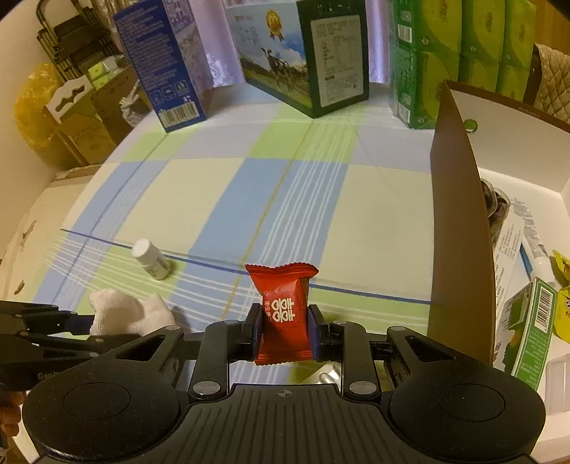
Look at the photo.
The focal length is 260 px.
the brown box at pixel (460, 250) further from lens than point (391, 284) nope
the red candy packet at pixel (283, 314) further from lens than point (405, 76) nope
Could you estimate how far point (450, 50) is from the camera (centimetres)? 24
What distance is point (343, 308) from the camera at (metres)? 0.23
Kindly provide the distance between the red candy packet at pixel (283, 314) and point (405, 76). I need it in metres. 0.37
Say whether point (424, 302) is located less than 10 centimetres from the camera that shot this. nope
